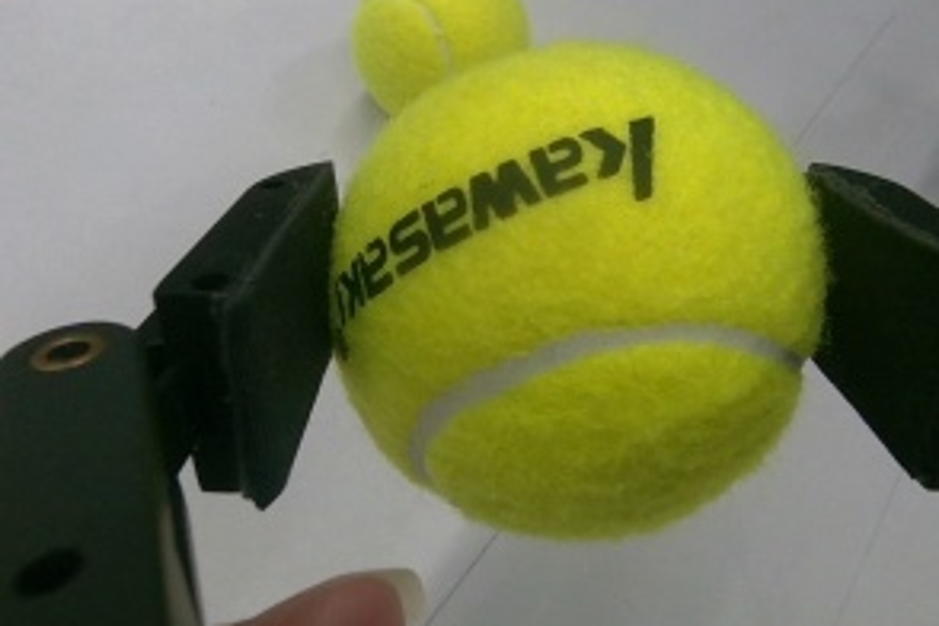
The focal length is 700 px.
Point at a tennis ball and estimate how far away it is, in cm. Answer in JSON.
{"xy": [576, 250], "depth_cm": 7.9}
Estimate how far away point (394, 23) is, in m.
0.236
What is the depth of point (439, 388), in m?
0.085
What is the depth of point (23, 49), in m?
0.276
